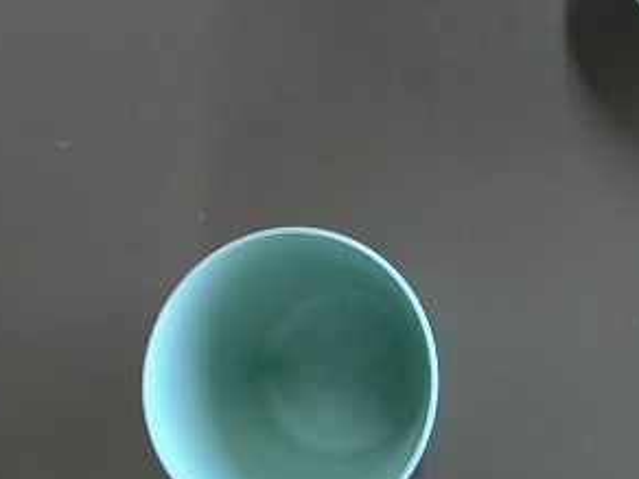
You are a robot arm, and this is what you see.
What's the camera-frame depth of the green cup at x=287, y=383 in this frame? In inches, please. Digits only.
13.7
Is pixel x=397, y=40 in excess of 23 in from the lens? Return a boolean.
False
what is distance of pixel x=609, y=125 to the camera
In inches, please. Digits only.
13.3
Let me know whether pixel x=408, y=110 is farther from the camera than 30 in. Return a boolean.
False
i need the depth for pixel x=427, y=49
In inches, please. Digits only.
13.9
